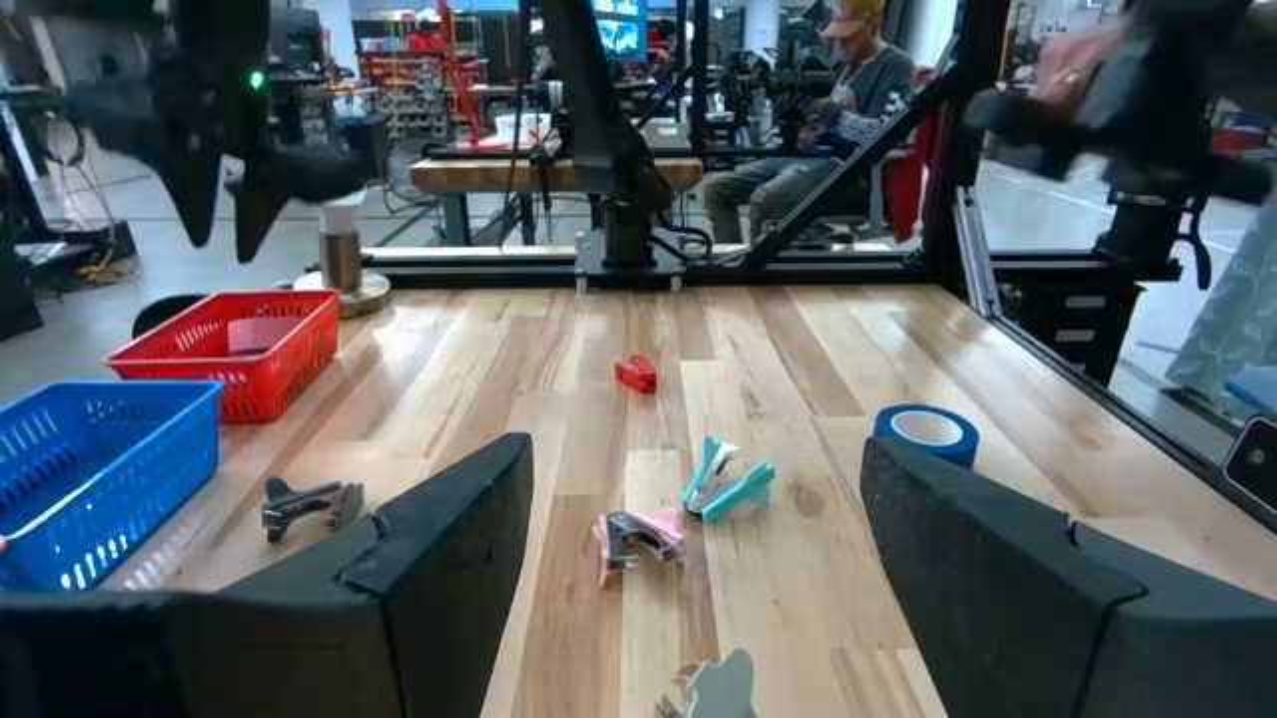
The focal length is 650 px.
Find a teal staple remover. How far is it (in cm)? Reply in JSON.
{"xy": [711, 497], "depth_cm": 38.3}
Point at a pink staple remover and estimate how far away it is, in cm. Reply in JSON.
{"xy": [623, 527], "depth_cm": 34.8}
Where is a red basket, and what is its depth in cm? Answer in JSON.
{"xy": [260, 375], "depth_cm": 45.9}
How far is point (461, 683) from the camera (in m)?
0.077
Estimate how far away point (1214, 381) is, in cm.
198.7
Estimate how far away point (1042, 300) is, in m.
0.727
